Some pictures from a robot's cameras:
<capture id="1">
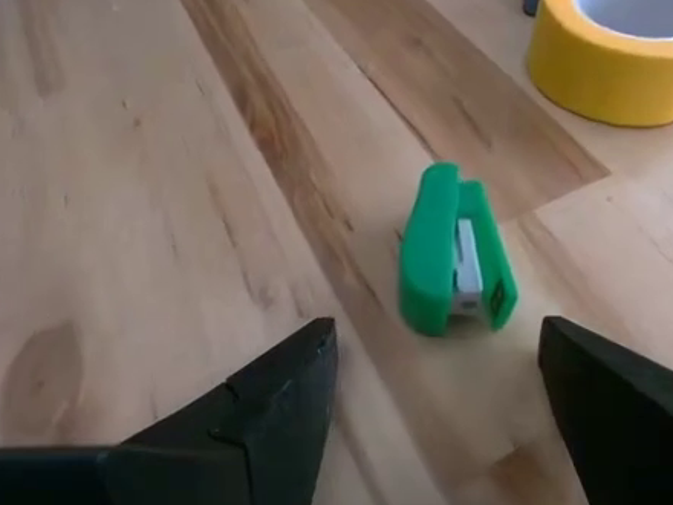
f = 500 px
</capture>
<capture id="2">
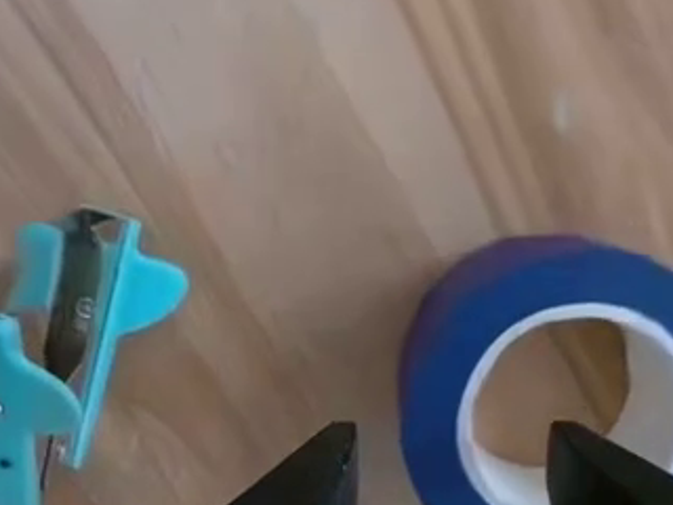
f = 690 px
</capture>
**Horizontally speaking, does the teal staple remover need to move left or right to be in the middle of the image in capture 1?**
left

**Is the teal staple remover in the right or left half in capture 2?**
left

